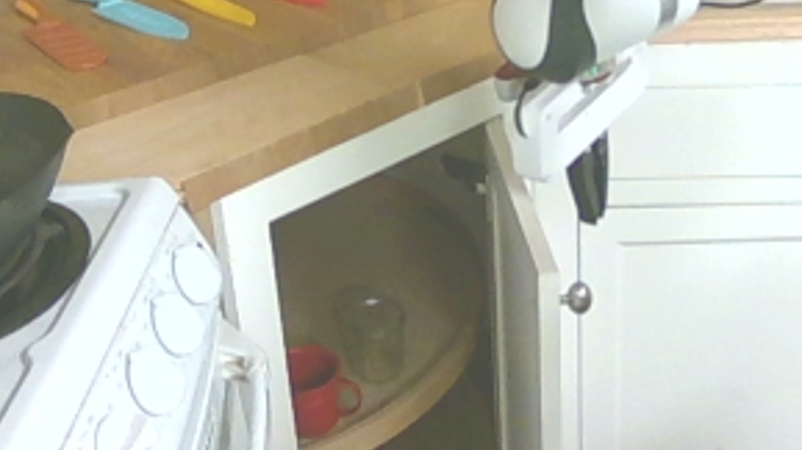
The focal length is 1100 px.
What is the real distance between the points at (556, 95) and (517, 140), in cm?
5.2
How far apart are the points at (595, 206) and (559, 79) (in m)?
0.26
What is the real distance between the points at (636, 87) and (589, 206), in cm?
12.7
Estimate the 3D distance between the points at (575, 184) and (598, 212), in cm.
3.8
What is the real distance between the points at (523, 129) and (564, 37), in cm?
16.3
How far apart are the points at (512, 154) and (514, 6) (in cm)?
18.7
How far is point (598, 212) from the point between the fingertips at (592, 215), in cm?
1.6
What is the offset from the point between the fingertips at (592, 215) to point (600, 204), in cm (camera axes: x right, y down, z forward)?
0.6, -1.3, -1.3
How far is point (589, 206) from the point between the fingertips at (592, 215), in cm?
2.1
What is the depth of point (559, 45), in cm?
82.8
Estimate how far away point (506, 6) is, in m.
0.85
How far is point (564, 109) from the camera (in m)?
0.99
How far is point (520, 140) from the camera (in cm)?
97.2
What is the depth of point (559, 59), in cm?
83.5
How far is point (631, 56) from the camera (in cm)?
106.7
